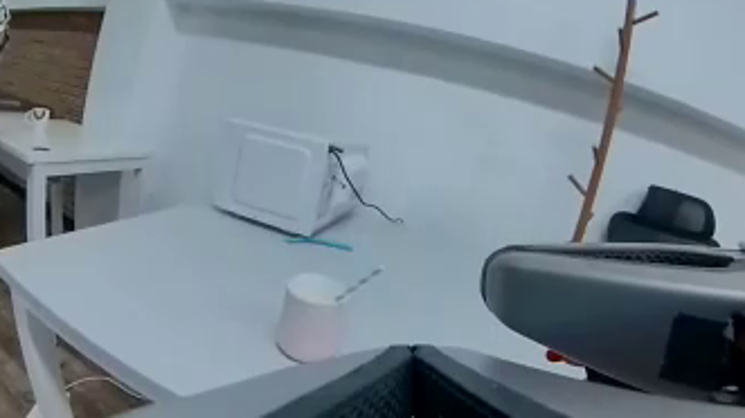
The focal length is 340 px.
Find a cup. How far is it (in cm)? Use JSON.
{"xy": [313, 320], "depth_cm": 38.0}
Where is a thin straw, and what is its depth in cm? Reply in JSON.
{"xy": [356, 277], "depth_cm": 69.1}
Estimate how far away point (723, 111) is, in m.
1.080
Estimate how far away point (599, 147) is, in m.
1.001
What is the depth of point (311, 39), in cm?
134.8
